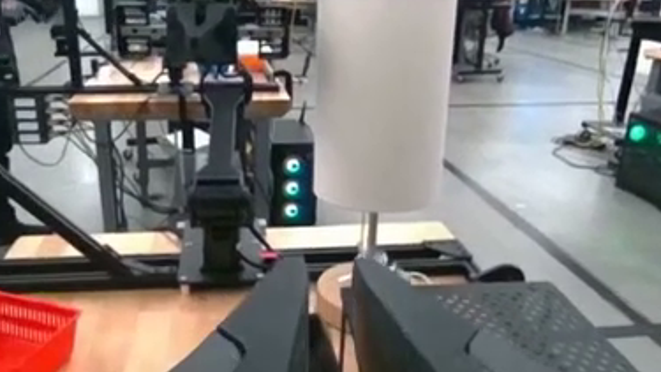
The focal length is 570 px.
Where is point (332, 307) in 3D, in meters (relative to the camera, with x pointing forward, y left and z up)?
(0.734, -0.001, -0.155)

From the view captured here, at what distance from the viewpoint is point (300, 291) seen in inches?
3.46

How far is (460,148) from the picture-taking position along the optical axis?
441.3 cm

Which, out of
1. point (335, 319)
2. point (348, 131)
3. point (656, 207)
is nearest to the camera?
point (348, 131)

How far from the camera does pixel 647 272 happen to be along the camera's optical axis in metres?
2.74

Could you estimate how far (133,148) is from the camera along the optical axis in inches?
126.00

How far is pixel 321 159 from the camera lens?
2.271ft

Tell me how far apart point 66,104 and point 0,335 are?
1.56 m

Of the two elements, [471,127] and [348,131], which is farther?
[471,127]

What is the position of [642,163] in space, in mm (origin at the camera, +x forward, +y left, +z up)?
(3569, -1850, 137)

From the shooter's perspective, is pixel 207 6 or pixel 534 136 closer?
pixel 207 6

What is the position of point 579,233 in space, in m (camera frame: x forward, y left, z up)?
(3.110, -1.292, -0.249)

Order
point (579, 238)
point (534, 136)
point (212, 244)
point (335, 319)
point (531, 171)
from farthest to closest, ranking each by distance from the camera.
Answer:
point (534, 136) → point (531, 171) → point (579, 238) → point (212, 244) → point (335, 319)

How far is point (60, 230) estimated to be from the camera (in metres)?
0.75

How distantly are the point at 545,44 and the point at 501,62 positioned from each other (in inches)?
29.49

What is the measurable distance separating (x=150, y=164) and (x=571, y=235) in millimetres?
2313

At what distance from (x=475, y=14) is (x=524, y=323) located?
219.45 inches

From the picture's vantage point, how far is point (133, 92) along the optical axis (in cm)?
196.4

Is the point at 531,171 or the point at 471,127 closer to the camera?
the point at 531,171

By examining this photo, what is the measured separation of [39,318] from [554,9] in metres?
6.01

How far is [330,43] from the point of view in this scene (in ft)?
2.09

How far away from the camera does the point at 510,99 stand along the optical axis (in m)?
5.60

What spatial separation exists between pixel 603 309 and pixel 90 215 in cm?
236.8
